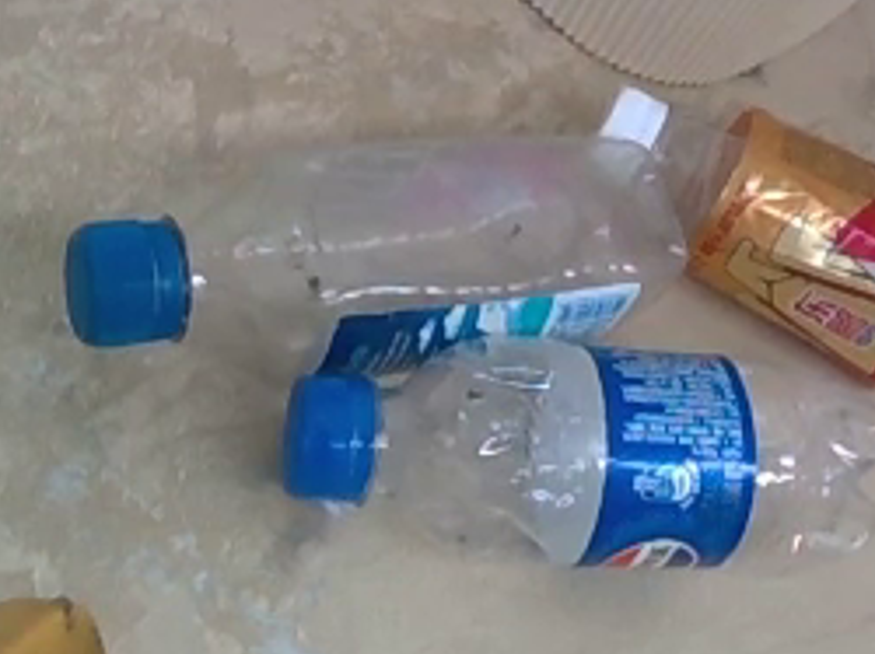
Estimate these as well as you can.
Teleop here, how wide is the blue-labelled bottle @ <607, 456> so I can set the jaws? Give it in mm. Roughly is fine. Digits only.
54
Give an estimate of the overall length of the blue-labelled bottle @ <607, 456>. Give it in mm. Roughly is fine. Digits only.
148
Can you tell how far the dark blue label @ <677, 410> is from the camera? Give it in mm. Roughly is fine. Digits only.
344
